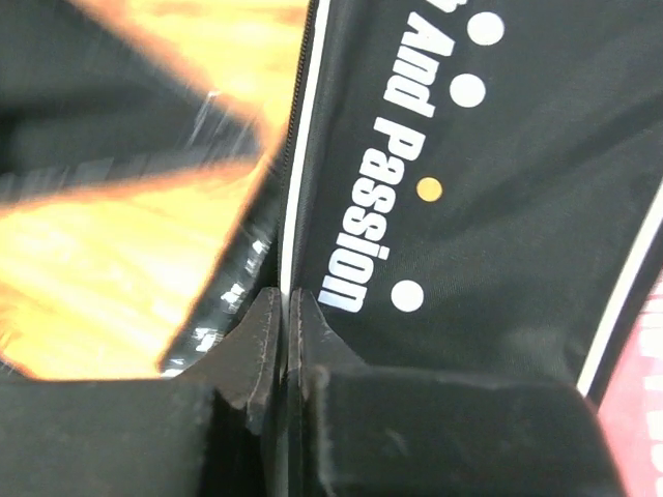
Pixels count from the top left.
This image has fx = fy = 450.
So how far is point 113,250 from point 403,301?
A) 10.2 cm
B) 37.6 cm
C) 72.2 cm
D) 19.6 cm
D
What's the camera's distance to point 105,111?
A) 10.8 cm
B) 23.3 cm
A
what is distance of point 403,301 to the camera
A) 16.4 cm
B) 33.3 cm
A
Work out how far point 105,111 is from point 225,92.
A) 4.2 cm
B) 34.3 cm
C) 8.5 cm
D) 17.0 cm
D
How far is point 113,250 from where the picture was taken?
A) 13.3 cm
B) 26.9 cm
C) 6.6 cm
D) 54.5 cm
B
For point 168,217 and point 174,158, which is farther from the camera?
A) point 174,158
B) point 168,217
B
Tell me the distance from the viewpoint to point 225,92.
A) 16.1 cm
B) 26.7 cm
B
